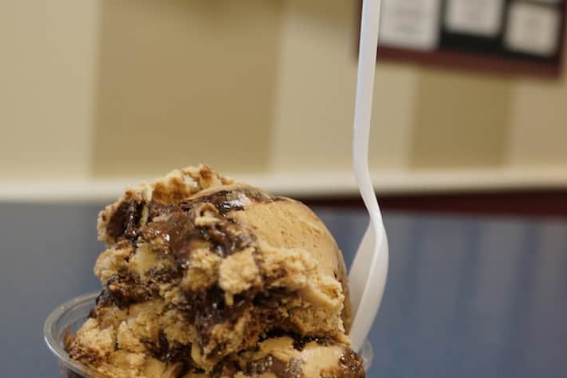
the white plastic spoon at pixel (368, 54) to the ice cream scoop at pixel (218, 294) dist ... 8.2 cm.
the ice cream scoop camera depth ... 29.5 cm.
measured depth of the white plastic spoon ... 31.8 cm.
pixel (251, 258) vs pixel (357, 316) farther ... Pixel (357, 316).
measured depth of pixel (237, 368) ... 30.3 cm.
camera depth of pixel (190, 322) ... 30.2 cm.
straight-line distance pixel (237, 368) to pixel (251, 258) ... 3.2 cm.
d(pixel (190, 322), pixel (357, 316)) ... 6.3 cm.
